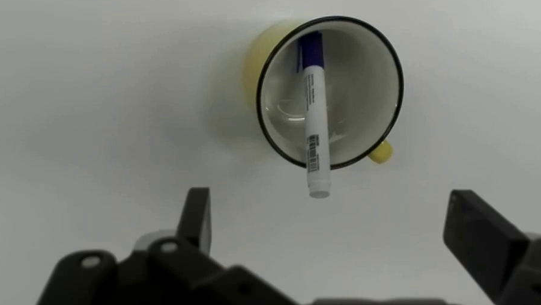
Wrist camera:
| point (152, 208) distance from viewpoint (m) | 0.369 |
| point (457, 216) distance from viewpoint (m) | 0.156 |
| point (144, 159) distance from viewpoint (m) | 0.354 |
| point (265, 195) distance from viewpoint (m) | 0.388 |
